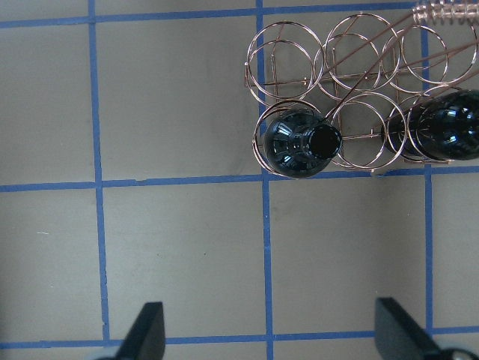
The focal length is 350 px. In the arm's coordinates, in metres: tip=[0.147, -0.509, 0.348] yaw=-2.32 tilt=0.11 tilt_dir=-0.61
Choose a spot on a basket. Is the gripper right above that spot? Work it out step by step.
Basket: at (351, 82)
Spot straight below the gripper: (254, 223)
Offset right in the picture ≈ 0.144 m
Offset up in the picture ≈ 0.204 m
Picture right, in the arm's axes = (cos(yaw), sin(yaw)) = (cos(-2.32), sin(-2.32)) = (-0.681, -0.732)
Picture up, in the arm's axes = (-sin(yaw), cos(yaw)) = (0.732, -0.681)
Move = offset right · picture right + offset up · picture up = 0.144 · (-0.681, -0.732) + 0.204 · (0.732, -0.681) = (0.051, -0.244) m
Target = tip + move = (0.147, -0.509) + (0.051, -0.244) = (0.198, -0.753) m
Distance to move = √(0.051² + (-0.244)²) = 0.249 m
Lined up (within 0.02 m)? 0.249 ≥ 0.02, so no
